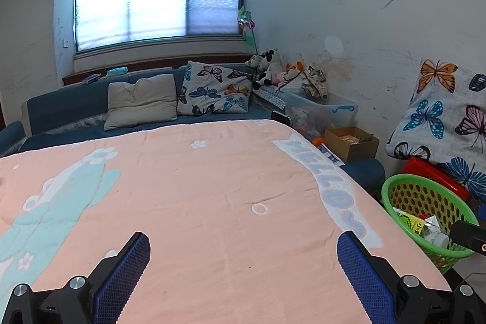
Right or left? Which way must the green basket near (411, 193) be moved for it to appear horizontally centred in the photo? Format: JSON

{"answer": "left"}

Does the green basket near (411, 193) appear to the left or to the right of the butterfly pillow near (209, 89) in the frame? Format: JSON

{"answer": "right"}

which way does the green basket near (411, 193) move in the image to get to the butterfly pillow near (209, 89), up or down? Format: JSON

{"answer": "up"}

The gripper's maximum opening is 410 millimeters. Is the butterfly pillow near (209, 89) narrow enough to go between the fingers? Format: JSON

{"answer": false}

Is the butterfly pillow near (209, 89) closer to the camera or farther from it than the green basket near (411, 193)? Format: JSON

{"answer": "farther"}

